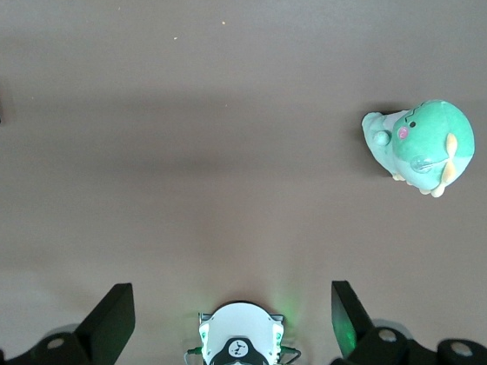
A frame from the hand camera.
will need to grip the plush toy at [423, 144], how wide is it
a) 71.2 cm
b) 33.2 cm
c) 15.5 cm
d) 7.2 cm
c) 15.5 cm
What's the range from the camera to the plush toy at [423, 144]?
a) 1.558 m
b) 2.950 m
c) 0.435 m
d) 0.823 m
c) 0.435 m
